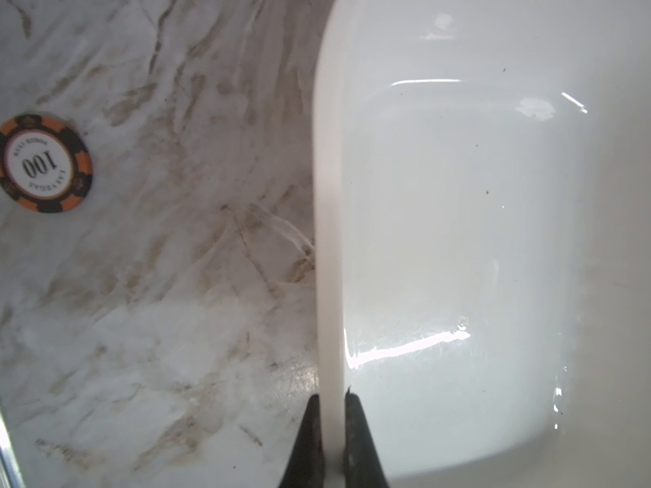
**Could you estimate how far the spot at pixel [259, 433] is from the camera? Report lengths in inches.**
approx. 6.0 inches

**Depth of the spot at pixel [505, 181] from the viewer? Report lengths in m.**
approx. 0.135 metres

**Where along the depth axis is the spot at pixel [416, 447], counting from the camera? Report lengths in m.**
approx. 0.150 metres

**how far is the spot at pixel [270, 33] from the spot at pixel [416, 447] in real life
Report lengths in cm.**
approx. 21.4 centimetres

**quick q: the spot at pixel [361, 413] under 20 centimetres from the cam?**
yes

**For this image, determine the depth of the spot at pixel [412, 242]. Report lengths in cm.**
approx. 13.6 centimetres

